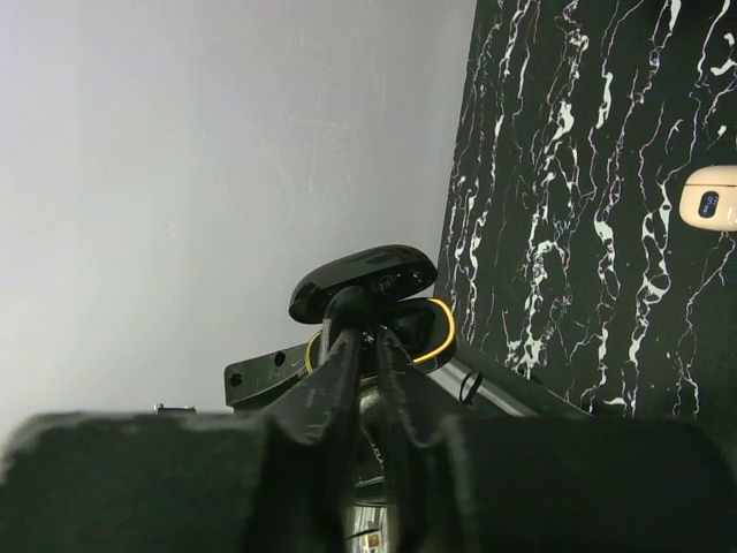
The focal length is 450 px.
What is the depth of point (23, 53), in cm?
54.6
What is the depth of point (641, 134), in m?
0.396
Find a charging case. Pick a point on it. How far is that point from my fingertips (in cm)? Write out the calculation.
Where the fingertips would meet: at (367, 340), depth ≈ 14.9 cm
Charging case: at (709, 190), depth ≈ 31.5 cm
Forward = object depth − fingertip depth = 31.5 − 14.9 = 16.6 cm
Right of the fingertips ≈ 24.0 cm
Down from the fingertips ≈ -8.3 cm
Distance = √(forward² + right² + down²) = √(16.6² + 24.0² + (-8.3)²) = 30.3 cm
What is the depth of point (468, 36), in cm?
69.6
